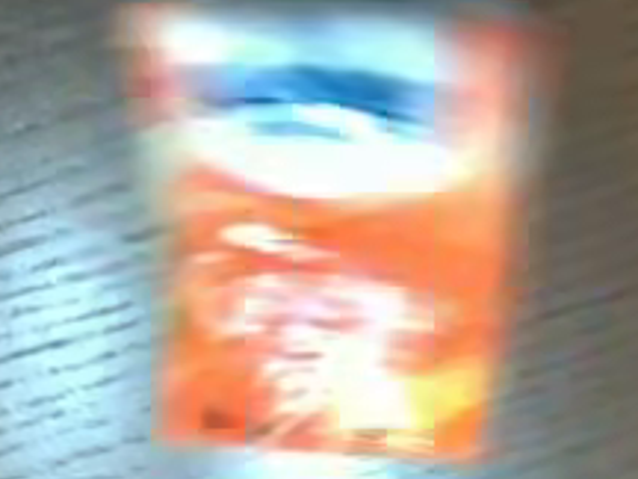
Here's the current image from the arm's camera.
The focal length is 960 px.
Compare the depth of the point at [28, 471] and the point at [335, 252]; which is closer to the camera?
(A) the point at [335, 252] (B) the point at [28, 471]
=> A
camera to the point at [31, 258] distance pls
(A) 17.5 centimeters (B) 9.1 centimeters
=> A
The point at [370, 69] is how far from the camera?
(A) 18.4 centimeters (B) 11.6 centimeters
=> B
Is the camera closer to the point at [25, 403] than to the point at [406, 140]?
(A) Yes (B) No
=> B
